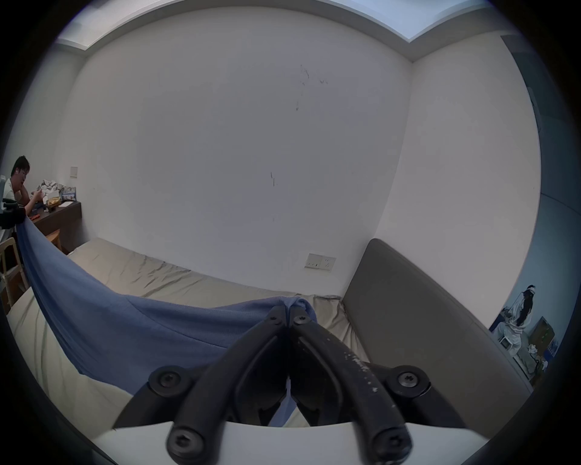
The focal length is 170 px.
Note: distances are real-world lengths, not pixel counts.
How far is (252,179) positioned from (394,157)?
2.749 feet

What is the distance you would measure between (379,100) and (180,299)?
156.1cm

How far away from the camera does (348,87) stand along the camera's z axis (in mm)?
692

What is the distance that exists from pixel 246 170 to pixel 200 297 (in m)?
0.70

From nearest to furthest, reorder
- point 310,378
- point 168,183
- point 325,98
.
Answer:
point 310,378 → point 325,98 → point 168,183

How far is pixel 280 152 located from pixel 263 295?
2.625ft

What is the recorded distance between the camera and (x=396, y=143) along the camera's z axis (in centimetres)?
81.9

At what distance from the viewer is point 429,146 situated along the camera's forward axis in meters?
0.61

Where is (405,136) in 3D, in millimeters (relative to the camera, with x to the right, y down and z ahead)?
(711, -602, 803)

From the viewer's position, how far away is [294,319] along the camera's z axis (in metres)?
0.09

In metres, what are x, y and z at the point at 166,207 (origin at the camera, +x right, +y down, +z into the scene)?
(-0.706, -0.145, 0.808)

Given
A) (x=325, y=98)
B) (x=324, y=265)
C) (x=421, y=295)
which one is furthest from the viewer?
(x=324, y=265)

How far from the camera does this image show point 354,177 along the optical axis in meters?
0.87

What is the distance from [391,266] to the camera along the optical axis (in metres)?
0.73

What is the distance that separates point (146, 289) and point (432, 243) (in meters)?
1.40

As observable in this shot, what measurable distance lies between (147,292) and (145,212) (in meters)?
0.48

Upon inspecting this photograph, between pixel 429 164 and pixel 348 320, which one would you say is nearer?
pixel 429 164

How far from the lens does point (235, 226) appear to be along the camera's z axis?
0.89 meters

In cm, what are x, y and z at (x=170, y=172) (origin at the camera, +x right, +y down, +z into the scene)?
(-65.6, -33.1, 74.9)

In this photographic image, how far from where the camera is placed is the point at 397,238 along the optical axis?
807mm

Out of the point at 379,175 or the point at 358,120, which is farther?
the point at 379,175

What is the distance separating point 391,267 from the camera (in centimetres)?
72.7

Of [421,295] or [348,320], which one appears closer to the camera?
[421,295]
